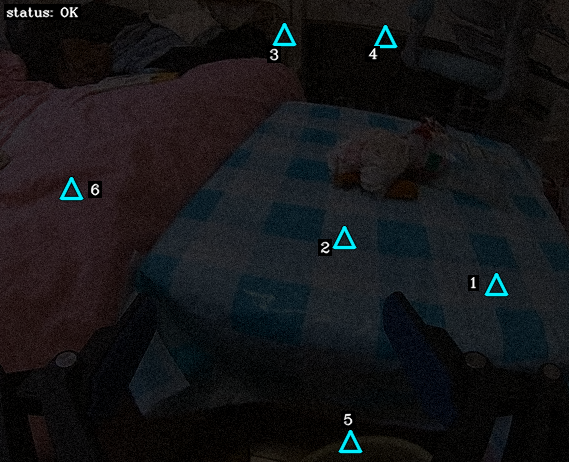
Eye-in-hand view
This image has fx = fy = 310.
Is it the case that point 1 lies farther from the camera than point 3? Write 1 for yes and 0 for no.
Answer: 0
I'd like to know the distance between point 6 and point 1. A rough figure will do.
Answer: 45 centimeters
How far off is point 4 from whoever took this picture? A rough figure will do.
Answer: 133 centimeters
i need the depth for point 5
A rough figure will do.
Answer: 28 centimeters
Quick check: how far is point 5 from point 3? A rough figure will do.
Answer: 111 centimeters
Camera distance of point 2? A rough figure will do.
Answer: 29 centimeters
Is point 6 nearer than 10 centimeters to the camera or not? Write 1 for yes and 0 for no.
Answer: 0
